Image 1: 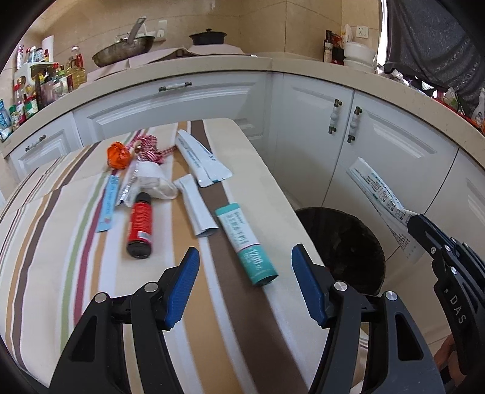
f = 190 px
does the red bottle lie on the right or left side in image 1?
Left.

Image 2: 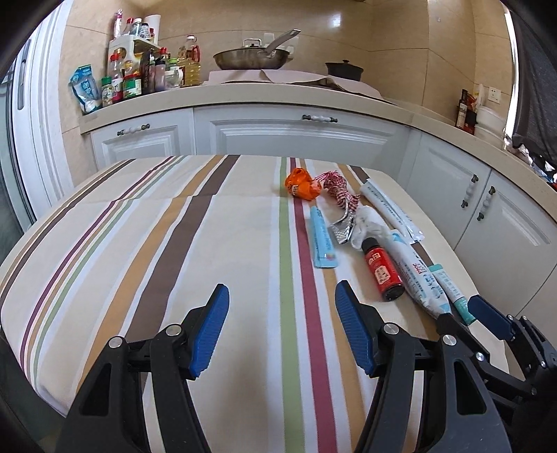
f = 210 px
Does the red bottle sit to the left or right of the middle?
Right.

